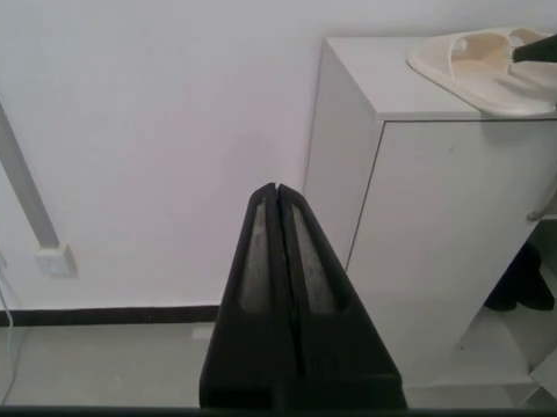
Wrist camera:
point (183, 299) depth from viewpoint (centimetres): 111
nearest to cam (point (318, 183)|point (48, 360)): point (318, 183)
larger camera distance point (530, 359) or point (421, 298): point (530, 359)
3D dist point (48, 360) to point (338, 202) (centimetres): 99
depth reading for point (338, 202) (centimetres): 62
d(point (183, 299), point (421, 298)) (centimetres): 69
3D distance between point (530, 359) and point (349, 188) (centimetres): 77
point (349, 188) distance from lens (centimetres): 56
